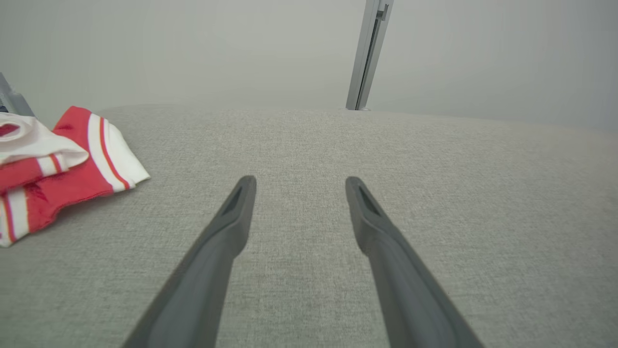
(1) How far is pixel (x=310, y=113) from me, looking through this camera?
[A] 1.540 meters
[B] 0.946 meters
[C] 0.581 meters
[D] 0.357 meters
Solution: D
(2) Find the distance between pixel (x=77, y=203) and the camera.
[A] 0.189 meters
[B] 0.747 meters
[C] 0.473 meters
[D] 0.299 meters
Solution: A
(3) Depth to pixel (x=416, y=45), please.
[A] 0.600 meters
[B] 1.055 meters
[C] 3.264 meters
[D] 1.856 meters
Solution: A
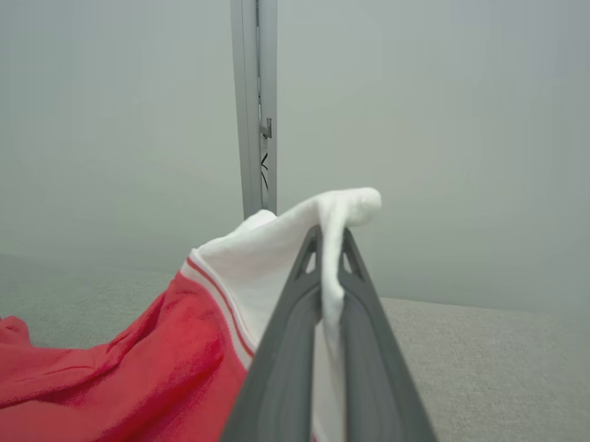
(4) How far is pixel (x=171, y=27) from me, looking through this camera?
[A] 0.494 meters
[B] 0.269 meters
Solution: A
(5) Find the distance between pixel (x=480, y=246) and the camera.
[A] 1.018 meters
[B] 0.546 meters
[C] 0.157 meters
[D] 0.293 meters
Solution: B
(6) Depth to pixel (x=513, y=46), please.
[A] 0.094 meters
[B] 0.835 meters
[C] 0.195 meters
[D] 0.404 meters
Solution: D
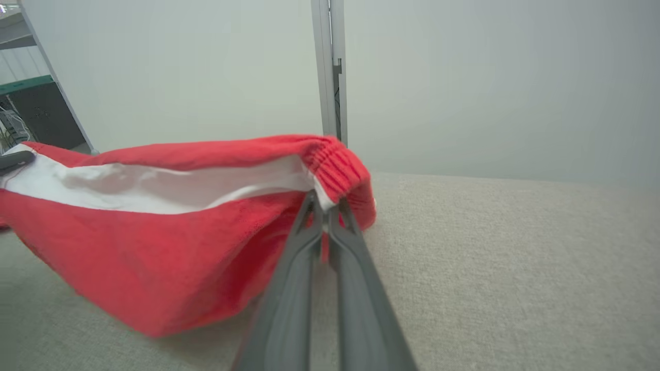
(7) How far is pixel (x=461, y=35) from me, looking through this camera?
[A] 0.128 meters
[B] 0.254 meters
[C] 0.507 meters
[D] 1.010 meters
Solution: C
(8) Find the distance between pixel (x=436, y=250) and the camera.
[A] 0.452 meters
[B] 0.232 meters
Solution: B
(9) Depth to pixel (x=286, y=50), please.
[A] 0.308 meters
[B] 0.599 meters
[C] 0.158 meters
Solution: B
